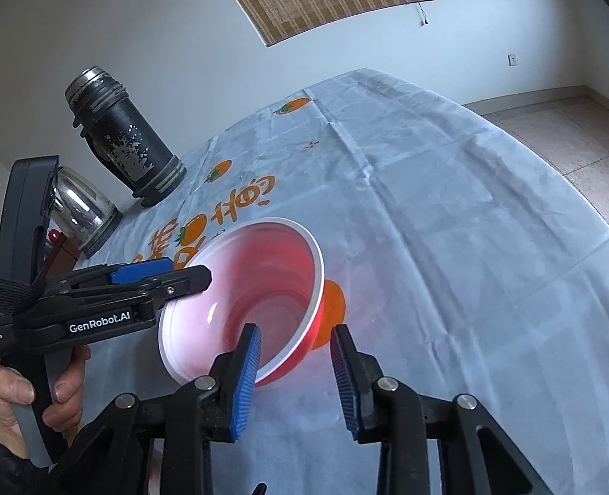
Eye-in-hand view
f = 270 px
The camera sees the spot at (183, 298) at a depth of 17.0 cm.
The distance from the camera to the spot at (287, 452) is 12.1 cm.
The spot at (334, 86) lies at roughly 51.0 cm from the camera.
